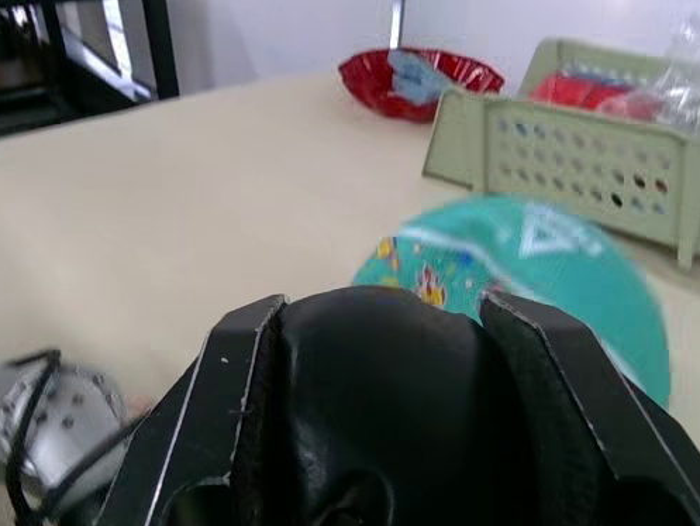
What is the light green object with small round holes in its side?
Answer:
It is a basket with perforated sides.
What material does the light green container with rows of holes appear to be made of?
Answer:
Plastic
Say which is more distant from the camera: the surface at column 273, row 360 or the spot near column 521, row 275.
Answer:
the spot near column 521, row 275
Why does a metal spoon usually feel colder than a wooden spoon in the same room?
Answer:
Metal conducts heat away from the hand more quickly than wood does.
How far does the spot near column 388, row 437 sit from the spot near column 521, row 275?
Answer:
20.4cm
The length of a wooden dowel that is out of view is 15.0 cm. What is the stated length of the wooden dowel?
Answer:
15.0 cm
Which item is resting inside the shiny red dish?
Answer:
A crumpled light blue item
